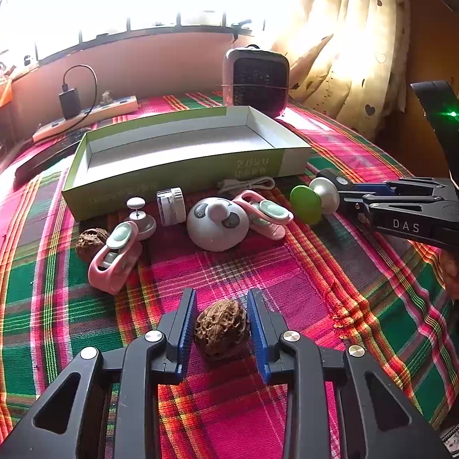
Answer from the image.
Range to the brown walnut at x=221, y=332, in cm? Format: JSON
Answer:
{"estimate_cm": 9.1}
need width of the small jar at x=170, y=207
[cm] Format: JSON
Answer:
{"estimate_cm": 1.8}
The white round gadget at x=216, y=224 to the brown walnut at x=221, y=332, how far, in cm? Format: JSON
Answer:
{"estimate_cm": 7.6}
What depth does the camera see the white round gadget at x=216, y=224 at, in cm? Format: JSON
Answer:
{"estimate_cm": 14.6}
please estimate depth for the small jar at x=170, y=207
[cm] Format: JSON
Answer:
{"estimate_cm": 15.0}
